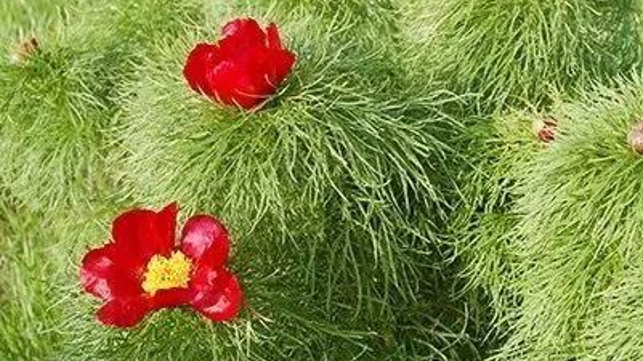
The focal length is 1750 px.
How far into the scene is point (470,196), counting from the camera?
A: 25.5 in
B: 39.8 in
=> B
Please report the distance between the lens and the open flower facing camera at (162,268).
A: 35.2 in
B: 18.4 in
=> A
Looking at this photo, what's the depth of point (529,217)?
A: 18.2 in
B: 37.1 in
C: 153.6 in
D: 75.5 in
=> B
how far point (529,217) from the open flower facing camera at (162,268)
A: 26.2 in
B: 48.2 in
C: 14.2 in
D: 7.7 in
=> D
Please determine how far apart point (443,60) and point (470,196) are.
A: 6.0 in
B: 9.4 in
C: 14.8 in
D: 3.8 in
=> D
